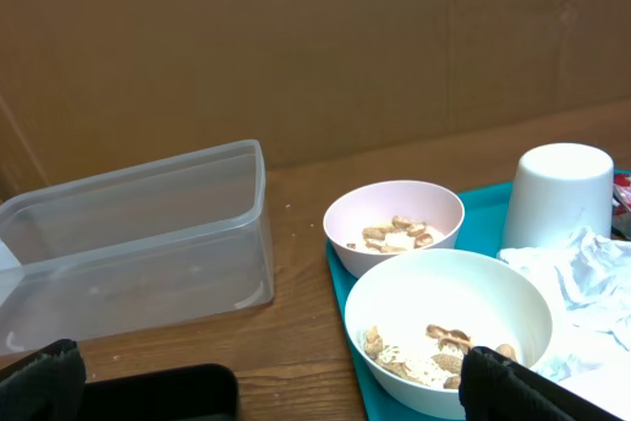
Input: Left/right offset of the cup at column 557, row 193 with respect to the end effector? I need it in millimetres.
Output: 202 millimetres to the right
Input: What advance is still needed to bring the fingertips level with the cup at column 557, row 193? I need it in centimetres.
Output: Approx. 19.0 centimetres
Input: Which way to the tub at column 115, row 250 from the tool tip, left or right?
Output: Left
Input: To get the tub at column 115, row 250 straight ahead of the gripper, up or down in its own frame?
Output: Down
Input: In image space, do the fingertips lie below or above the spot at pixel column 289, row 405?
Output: Above
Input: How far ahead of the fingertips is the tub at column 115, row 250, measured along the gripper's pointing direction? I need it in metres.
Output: Approx. 0.199 metres
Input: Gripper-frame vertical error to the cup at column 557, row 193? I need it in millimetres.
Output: 33 millimetres down
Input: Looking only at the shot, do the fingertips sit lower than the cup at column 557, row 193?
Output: Yes
